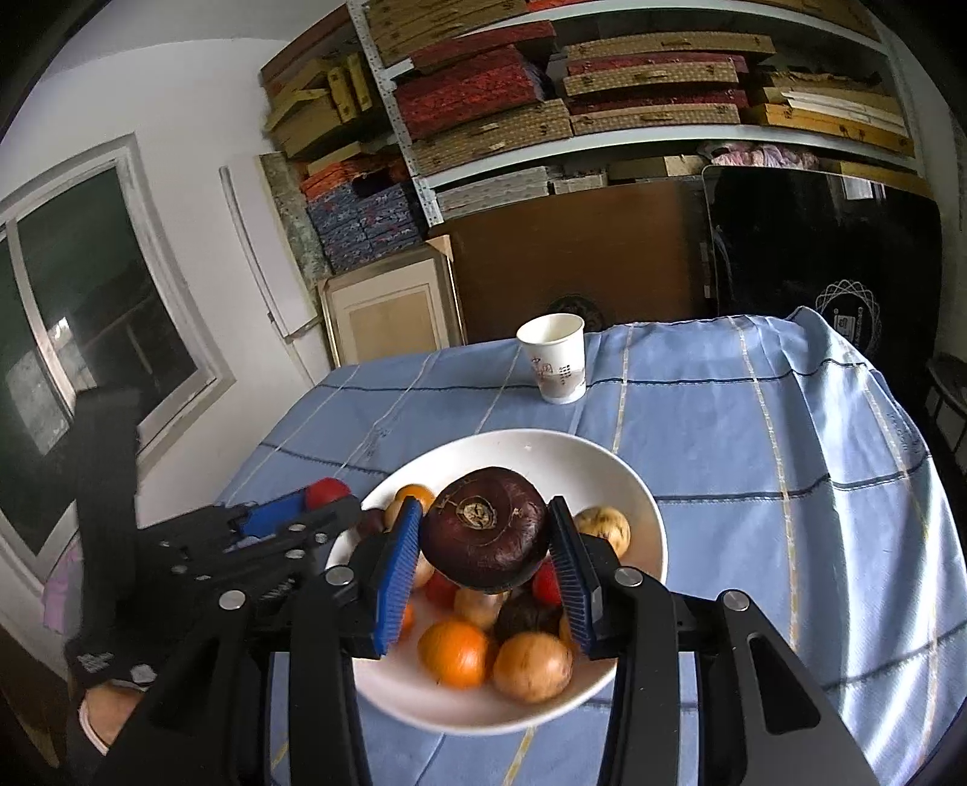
[request] For the dark purple fruit near <486, 535>, is its width over 22 mm? Answer in JSON.
[reply] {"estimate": true}
[request] What's the z-distance of the dark purple fruit near <486, 535> from the camera in mm? A rough figure will do. Answer in JSON.
[reply] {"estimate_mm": 108}
